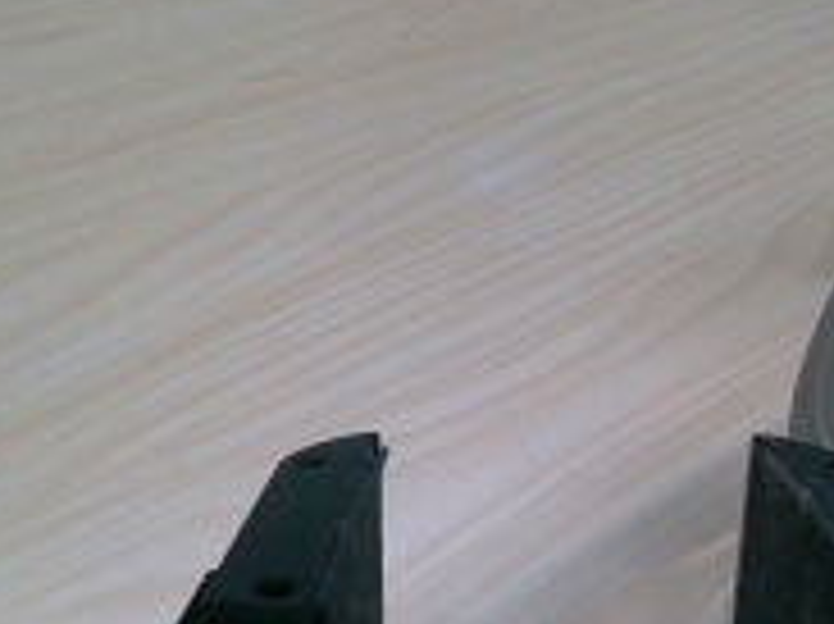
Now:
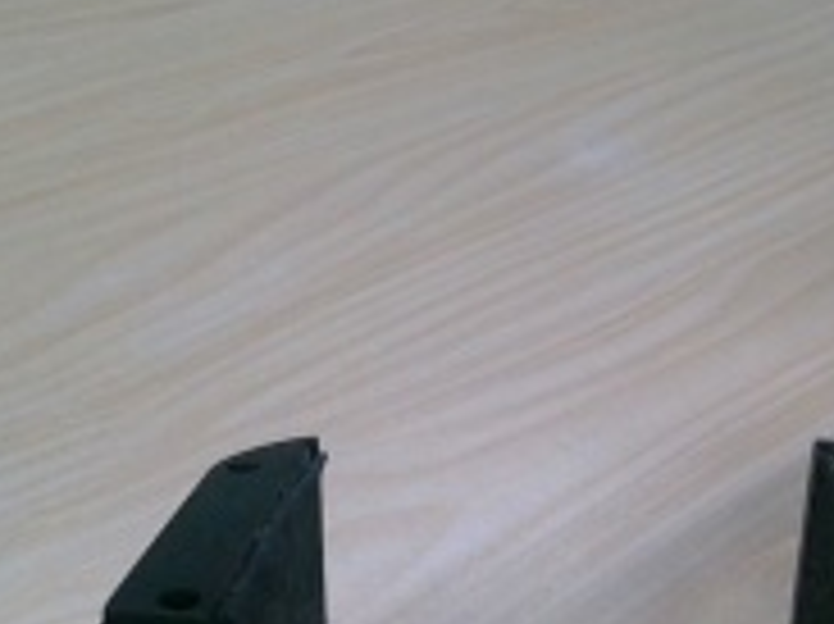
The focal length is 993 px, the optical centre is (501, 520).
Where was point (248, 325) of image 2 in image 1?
[139, 359]
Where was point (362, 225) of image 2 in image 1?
[257, 254]
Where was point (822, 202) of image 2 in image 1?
[717, 222]
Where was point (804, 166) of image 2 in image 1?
[700, 186]
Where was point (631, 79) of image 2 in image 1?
[529, 102]
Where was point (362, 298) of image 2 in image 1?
[256, 328]
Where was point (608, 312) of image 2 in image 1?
[504, 336]
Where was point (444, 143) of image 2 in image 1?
[341, 169]
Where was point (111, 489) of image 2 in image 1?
out of view
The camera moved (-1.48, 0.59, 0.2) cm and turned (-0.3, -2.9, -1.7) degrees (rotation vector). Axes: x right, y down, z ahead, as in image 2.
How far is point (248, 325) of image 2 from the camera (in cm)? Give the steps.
Same point in image 1: (139, 359)
Lens distortion: small
Corrected for the turn = (139, 359) rotated by (0.3, 2.9, 1.7) degrees = (200, 347)
Disparity in x = 200 - 248 = -48 px
Pixels from centre = 200 - 501 = -301 px
Depth = (focal length * move right - pixels from centre * move ahead) / disparity = (993 * (-1.48) - (-301) * 0.2) / (-48) = (-1469.64 - (-60.2)) / (-48) = -1409.44 / (-48) = 29.4 cm
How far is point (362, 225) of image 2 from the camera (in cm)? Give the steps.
Same point in image 1: (257, 254)
Lens distortion: small
Corrected for the turn = (257, 254) rotated by (0.3, 2.9, 1.7) degrees = (317, 245)
Disparity in x = 317 - 362 = -45 px
Pixels from centre = 317 - 501 = -184 px
Depth = (focal length * move right - pixels from centre * move ahead) / disparity = (993 * (-1.48) - (-184) * 0.2) / (-45) = (-1469.64 - (-36.8)) / (-45) = -1432.84 / (-45) = 31.8 cm
